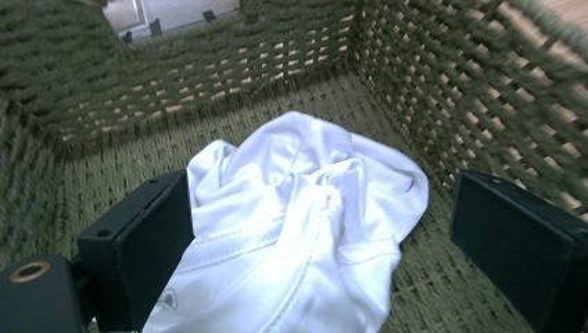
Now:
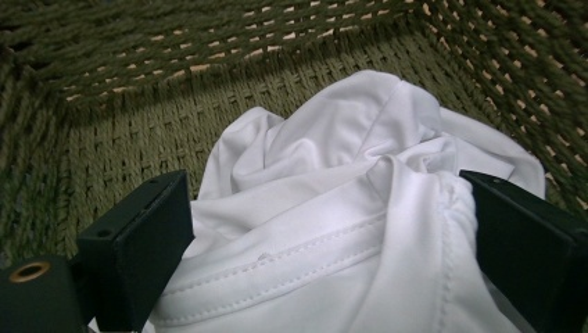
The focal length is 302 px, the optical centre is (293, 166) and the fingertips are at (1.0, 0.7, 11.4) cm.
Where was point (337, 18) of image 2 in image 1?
[284, 65]
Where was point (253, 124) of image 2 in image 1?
[213, 153]
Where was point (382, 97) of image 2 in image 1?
[301, 132]
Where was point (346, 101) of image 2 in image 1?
[277, 135]
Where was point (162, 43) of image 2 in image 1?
[142, 92]
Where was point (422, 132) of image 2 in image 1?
[333, 156]
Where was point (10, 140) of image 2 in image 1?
[19, 175]
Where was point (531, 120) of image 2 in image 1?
[429, 141]
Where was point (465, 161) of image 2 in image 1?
[373, 175]
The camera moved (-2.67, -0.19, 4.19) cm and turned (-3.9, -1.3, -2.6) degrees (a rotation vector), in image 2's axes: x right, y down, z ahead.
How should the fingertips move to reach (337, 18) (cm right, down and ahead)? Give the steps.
Match in image 1: (284, 65)
Lens distortion: small
With the camera's turn undone = (284, 65) rotated by (3.9, 1.3, 2.6) degrees = (296, 41)
Disparity in x = 296 - 337 = -41 px
Pixels from centre = 296 - 293 = 3 px
Depth = (focal length * move right - pixels from centre * move ahead) / disparity = (302 * (-2.67) - 3 * 4.19) / (-41) = (-806.34 - 12.57) / (-41) = -818.91 / (-41) = 20.0 cm
Right of the camera = (x - centre x) * depth / focal length = (337 - 293) * 20.0 / 302 = 2.9 cm
Down from the camera = (y - centre y) * depth / focal length = (18 - 166) * 20.0 / 302 = -9.8 cm
Offset = (right, down, depth) - fingertips = (2.9, -9.8, 20.0) - (1.0, 0.7, 11.4) = (1.9, -10.5, 8.6) cm
Between the fingers? no
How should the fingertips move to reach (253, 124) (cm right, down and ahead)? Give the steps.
Match in image 1: (213, 153)
Lens distortion: small
With the camera's turn undone = (213, 153) rotated by (3.9, 1.3, 2.6) degrees = (221, 129)
Disparity in x = 221 - 253 = -32 px
Pixels from centre = 221 - 293 = -72 px
Depth = (focal length * move right - pixels from centre * move ahead) / disparity = (302 * (-2.67) - (-72) * 4.19) / (-32) = (-806.34 - (-301.68)) / (-32) = -504.66 / (-32) = 15.8 cm
Right of the camera = (x - centre x) * depth / focal length = (253 - 293) * 15.8 / 302 = -2.1 cm
Down from the camera = (y - centre y) * depth / focal length = (124 - 166) * 15.8 / 302 = -2.2 cm
Offset = (right, down, depth) - fingertips = (-2.1, -2.2, 15.8) - (1.0, 0.7, 11.4) = (-3.1, -2.9, 4.4) cm
Between the fingers? no
